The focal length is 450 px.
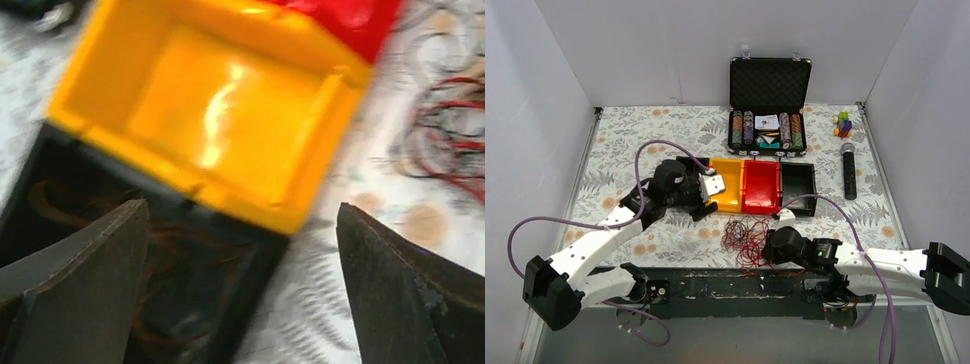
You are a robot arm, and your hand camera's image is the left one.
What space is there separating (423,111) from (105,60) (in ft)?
0.73

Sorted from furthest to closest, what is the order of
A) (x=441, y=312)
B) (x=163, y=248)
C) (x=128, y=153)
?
(x=163, y=248) > (x=128, y=153) > (x=441, y=312)

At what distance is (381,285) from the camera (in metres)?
0.10

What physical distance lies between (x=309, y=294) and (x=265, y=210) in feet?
0.27

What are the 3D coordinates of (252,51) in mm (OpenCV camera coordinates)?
(8, -99, 338)

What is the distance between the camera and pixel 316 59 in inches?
11.33

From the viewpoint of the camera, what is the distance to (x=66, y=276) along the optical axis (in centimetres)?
8.7

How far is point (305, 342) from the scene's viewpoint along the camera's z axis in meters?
0.32

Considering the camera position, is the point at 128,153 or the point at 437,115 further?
the point at 437,115

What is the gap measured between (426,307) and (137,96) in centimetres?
32.0

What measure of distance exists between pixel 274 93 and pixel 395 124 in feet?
0.29

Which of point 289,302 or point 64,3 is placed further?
point 64,3

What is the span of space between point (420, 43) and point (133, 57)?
0.21 metres

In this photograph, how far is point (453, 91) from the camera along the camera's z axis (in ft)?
0.99

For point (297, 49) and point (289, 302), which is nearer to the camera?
point (297, 49)

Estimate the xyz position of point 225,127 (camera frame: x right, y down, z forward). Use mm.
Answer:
(-13, -41, 343)

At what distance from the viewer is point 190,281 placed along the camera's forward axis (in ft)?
1.12

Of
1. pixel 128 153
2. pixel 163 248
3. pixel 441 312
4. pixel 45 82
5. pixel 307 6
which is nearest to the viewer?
pixel 441 312

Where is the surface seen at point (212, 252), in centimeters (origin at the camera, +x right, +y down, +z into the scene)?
(-2.2, 5.2, 33.8)

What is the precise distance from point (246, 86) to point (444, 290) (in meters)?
0.28

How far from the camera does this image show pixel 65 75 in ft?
0.98

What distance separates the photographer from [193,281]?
341mm

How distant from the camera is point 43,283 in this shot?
0.08m
